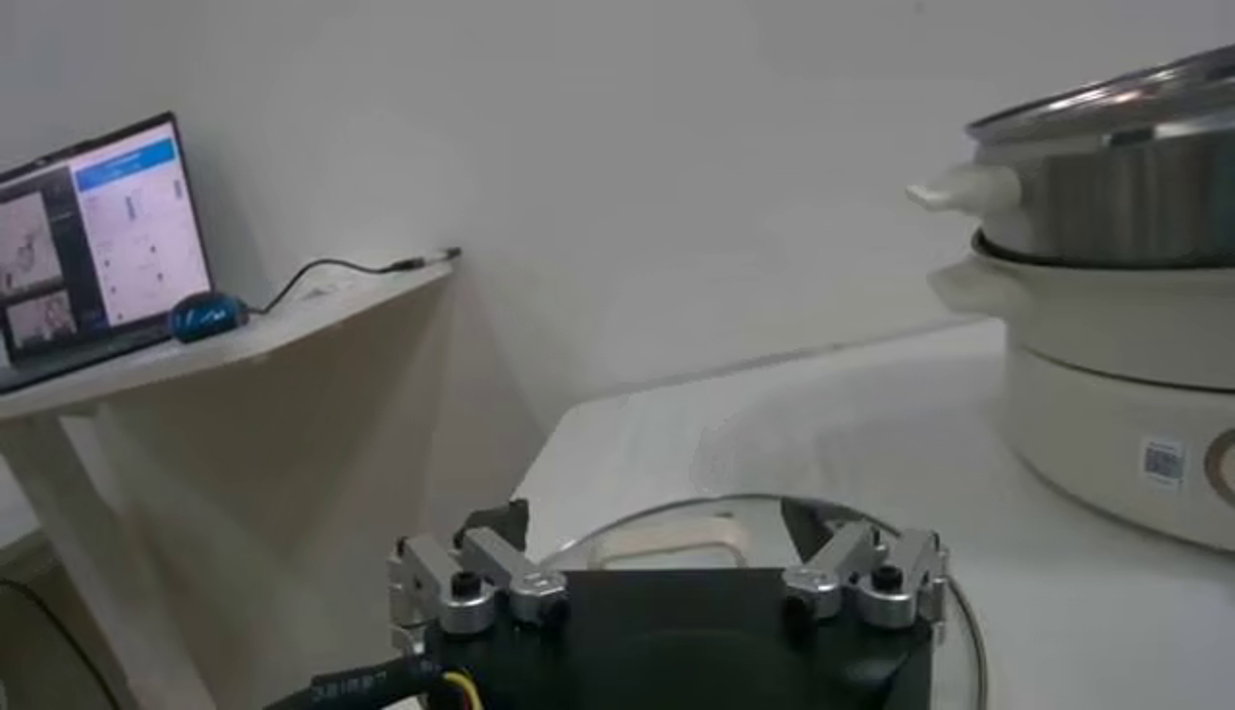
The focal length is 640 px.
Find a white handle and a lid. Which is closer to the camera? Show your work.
White handle: pixel (975, 191), depth ≈ 33.6 cm
Lid: pixel (1181, 89), depth ≈ 25.1 cm
Compare the depths: 25.1 < 33.6
Answer: lid
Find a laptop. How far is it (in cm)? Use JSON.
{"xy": [101, 232], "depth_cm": 73.7}
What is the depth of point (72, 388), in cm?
49.1
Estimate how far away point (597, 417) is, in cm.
73.1
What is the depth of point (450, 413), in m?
0.825
